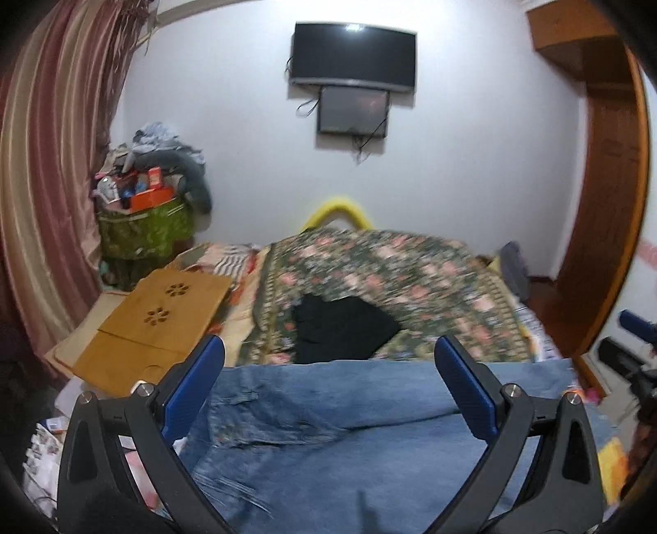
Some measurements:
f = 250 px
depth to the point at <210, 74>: 113.9 cm
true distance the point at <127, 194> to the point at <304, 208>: 115.2 cm
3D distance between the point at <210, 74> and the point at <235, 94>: 25.7 cm
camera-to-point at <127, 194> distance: 111.0 cm
